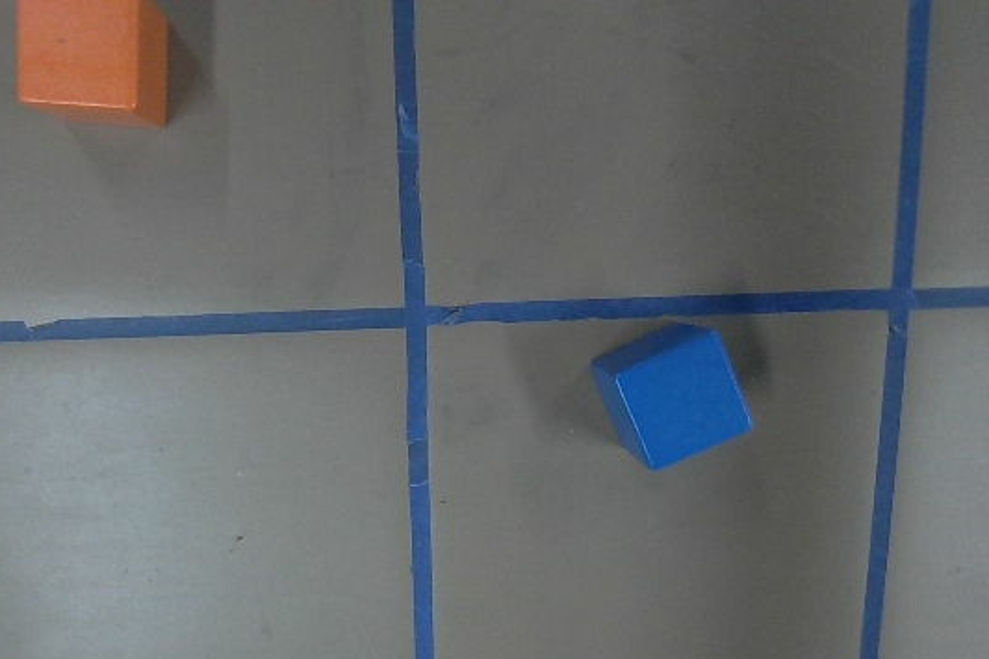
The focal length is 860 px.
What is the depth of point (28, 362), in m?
0.422
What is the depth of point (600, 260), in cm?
41.5
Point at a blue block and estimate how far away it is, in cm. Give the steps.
Position in the image: (668, 388)
Endpoints: (648, 337), (697, 451)
Apparent size = sqrt((697 - 648)^2 + (451 - 337)^2) = 124 px
Real size: about 5.8 cm
Distance from the camera = focal length * real size / apparent size = 860 * 5.8 / 124 = 40.2 cm
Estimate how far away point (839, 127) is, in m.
0.402
